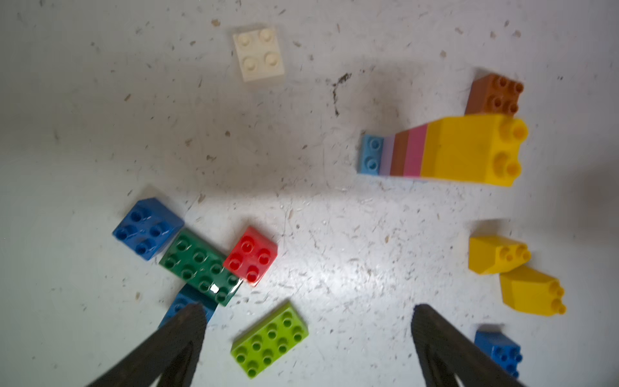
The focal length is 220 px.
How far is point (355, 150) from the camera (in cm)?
19.1
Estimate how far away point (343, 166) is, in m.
0.191
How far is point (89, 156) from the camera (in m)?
0.168
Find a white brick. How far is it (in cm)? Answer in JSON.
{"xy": [258, 54], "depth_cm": 15.7}
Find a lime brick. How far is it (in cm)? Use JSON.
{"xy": [269, 338], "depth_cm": 18.4}
